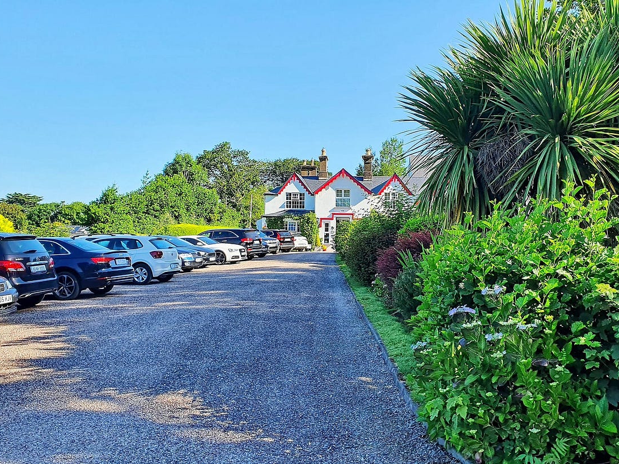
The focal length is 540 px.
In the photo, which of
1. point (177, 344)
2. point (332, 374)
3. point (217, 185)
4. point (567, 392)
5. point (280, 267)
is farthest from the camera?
point (217, 185)

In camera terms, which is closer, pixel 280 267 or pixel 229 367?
pixel 229 367

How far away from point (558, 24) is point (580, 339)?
5.65 metres

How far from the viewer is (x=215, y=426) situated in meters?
4.59

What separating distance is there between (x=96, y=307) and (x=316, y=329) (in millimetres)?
5258

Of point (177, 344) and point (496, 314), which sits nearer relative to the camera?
point (496, 314)

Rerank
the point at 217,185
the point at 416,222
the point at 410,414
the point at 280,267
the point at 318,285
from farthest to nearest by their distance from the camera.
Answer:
the point at 217,185 > the point at 280,267 > the point at 318,285 > the point at 416,222 > the point at 410,414

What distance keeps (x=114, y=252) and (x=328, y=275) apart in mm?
8203

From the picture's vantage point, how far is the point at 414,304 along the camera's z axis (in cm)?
792

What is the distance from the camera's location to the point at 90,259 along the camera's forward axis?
12739mm

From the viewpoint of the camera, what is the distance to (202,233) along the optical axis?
31678mm

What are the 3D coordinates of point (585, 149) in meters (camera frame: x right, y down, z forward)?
(3.16, -0.94, 6.00)

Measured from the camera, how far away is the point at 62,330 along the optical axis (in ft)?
29.3

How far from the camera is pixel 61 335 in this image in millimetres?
8441

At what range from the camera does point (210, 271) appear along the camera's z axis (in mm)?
21467

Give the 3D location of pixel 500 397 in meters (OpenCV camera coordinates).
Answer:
(1.30, 1.13, 3.61)

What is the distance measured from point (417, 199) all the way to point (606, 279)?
5040 millimetres

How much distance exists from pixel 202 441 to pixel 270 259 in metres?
26.3

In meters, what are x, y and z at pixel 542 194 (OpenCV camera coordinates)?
(2.72, -0.44, 6.12)

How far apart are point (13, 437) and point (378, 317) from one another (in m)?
6.48

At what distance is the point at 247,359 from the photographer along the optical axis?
687 centimetres

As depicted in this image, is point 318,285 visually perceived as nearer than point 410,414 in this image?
No

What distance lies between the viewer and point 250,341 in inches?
311
